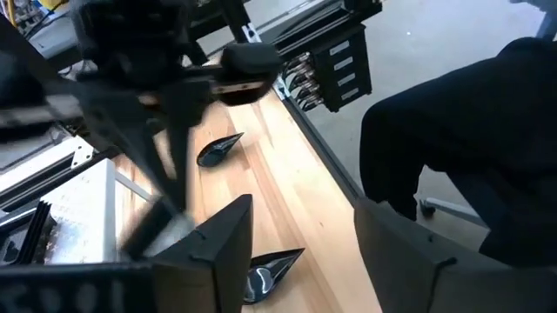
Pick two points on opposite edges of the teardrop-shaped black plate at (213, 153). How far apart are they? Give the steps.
True size ~ 7.5 cm
Edge pixels: (201, 166), (232, 135)
Apparent size = sqrt((232 - 201)**2 + (166 - 135)**2) = 44 px
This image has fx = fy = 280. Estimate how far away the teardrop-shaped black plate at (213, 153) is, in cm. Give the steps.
Depth = focal length * true size / apparent size = 280 * 7.5 / 44 = 47.7 cm
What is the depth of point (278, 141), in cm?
45.6
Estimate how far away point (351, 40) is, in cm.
59.5
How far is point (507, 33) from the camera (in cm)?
154.0
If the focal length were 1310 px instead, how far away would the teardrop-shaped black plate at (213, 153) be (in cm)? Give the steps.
Depth = focal length * true size / apparent size = 1310 * 7.5 / 44 = 223.3 cm
